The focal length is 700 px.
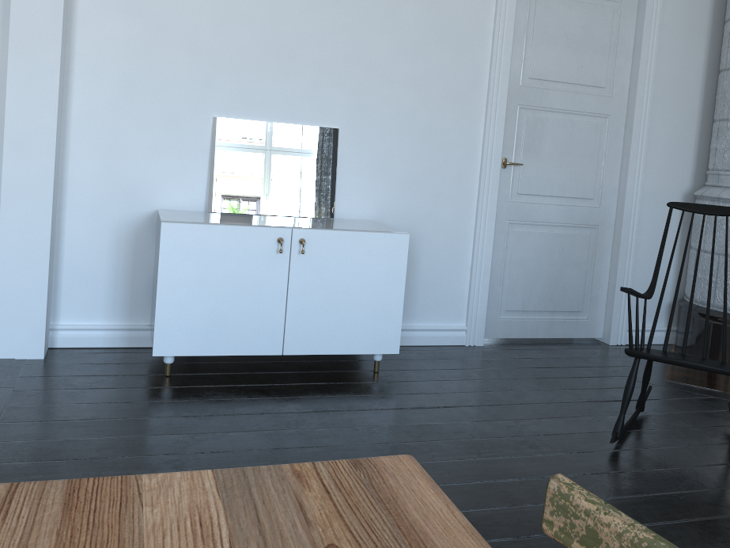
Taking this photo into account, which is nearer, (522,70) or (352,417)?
(352,417)

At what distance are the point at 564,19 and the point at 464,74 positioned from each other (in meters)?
0.79

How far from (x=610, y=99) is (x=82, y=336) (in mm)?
3448

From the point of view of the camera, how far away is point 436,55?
3936mm

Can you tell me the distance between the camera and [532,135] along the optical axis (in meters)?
4.29

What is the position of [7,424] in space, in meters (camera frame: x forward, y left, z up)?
(2.65, 1.33, -0.56)

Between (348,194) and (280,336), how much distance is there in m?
0.98

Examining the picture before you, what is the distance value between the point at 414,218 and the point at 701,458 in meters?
1.90

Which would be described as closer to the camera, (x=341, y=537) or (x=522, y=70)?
(x=341, y=537)

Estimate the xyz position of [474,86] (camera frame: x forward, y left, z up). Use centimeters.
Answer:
(405, -65, 111)

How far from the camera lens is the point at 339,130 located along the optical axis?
151 inches

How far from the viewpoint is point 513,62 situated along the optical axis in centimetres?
416

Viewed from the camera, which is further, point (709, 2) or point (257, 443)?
point (709, 2)

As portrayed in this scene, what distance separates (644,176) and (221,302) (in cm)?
291

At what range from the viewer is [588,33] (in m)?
4.28

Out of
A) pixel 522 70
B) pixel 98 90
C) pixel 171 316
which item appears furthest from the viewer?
pixel 522 70

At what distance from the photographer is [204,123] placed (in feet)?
11.8

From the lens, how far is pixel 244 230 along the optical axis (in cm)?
322

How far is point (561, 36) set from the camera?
423cm

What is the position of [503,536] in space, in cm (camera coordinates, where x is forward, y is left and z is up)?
(221, -42, -78)

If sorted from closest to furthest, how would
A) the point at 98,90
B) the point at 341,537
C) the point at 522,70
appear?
the point at 341,537 < the point at 98,90 < the point at 522,70

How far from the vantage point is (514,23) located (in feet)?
13.5

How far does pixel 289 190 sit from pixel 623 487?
2154mm
